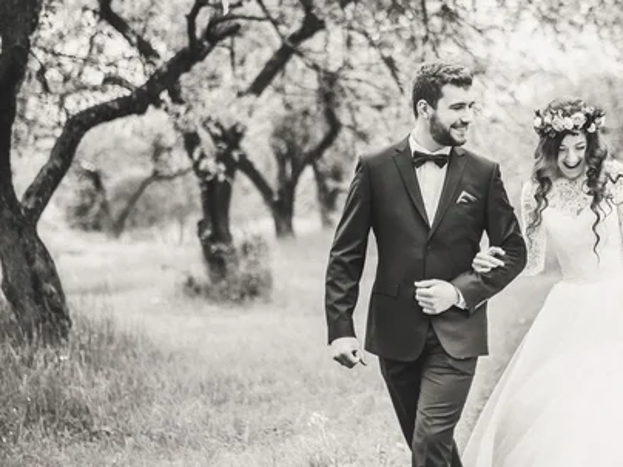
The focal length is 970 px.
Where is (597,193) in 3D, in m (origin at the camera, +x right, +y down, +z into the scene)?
(1.47, -0.21, 4.94)

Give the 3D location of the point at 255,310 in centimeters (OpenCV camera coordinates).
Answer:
(-85, 116, 1474)

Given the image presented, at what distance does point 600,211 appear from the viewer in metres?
4.94

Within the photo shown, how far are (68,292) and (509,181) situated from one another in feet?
29.8

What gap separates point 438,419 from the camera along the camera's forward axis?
4.22m

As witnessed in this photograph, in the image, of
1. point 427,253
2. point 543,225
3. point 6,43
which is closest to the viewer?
point 427,253

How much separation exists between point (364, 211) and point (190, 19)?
6835 mm

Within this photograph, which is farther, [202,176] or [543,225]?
[202,176]

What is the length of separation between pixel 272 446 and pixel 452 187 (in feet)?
11.2

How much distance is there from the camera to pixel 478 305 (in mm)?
4421

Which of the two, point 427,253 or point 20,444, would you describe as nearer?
point 427,253

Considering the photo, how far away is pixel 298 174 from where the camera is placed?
31199mm

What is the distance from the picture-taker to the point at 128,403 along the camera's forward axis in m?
8.13

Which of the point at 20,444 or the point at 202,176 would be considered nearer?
the point at 20,444

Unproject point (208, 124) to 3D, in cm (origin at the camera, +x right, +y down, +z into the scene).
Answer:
(-137, -147, 1311)

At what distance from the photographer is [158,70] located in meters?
10.2

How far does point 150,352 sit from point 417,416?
588cm

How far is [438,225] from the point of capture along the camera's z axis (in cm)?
435

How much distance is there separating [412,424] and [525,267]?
3.34 ft

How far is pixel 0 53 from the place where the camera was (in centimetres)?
947

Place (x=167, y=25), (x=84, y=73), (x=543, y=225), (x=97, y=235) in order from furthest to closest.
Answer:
1. (x=97, y=235)
2. (x=167, y=25)
3. (x=84, y=73)
4. (x=543, y=225)

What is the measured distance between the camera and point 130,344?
972 centimetres

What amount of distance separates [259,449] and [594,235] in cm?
319
